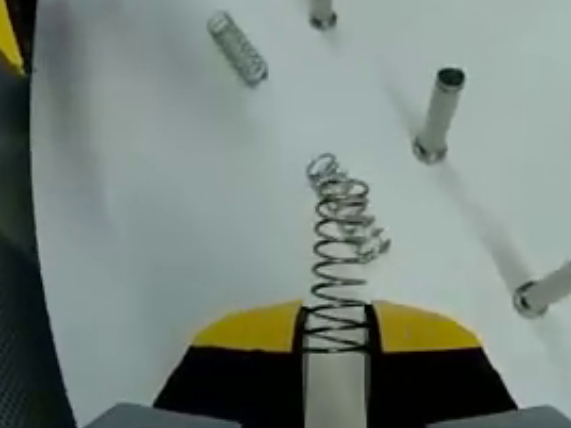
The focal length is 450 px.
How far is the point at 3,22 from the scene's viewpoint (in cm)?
13.4

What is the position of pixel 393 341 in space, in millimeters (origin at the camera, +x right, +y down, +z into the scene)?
(23, 29, 96)

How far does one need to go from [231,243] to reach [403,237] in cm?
7.8

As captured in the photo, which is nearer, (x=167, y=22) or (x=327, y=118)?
(x=327, y=118)

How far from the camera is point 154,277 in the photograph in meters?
0.206

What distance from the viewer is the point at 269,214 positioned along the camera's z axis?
0.695 feet

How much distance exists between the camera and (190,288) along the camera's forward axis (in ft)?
0.663

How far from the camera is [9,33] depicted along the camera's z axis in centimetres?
13.4

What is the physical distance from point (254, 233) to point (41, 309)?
145 millimetres

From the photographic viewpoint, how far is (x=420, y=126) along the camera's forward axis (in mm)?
221

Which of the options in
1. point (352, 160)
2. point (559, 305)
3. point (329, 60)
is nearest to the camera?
point (559, 305)

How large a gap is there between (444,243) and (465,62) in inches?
4.36

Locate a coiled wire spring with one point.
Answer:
[339, 224]

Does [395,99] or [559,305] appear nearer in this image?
[559,305]

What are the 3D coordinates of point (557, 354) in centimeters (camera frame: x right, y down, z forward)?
(11.6, 6.9, 16.8)

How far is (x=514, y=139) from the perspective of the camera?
211 mm

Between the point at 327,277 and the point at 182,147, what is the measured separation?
101 mm

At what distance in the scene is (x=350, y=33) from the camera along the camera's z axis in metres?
0.250
